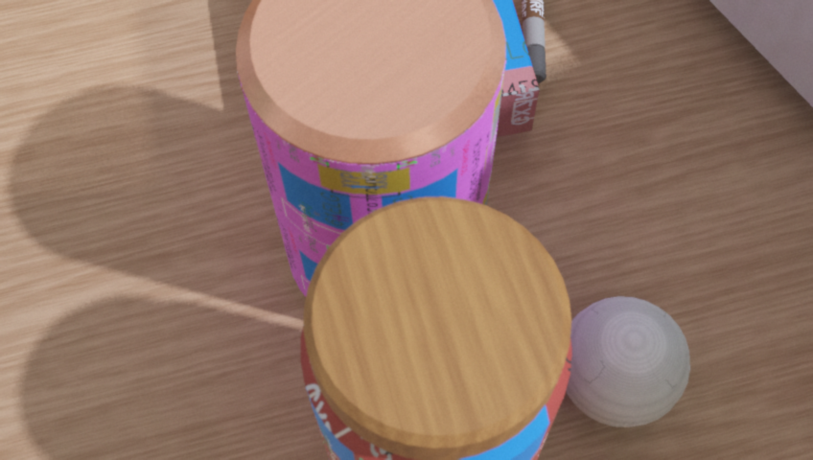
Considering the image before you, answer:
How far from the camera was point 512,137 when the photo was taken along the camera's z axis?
1.260 feet

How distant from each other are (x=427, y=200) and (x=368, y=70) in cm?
4.0

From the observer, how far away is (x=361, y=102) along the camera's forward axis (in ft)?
0.81

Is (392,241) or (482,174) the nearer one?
(392,241)

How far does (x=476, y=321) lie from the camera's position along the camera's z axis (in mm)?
219

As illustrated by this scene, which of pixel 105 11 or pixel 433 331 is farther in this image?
pixel 105 11

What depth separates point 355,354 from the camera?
21.6 cm

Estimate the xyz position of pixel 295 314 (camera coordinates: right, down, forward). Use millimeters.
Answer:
(-37, 28, 355)

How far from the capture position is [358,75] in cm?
25.1

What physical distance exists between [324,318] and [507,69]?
16.9 cm

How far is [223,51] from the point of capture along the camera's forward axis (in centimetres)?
40.2

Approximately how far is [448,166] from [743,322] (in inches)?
5.76

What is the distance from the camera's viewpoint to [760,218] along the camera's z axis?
36.9 cm

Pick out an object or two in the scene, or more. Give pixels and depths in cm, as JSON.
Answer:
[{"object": "can", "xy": [368, 108], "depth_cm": 24.7}, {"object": "ball", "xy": [626, 362], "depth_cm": 30.6}]

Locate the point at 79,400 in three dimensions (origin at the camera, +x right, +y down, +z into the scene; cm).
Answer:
(-10.6, 5.5, 34.3)

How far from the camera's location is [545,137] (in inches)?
15.11

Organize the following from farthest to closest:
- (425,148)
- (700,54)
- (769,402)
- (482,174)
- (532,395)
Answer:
(700,54) → (769,402) → (482,174) → (425,148) → (532,395)
